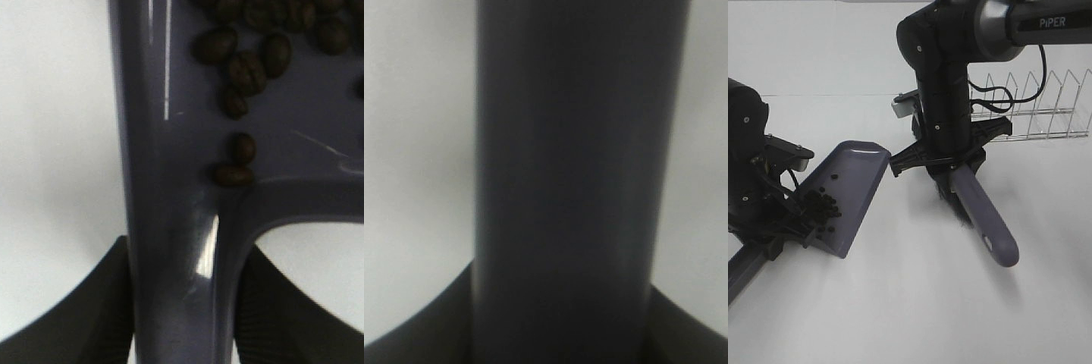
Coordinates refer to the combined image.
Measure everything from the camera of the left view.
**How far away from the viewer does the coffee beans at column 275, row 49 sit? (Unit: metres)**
0.106

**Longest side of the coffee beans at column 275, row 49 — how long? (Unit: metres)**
0.012

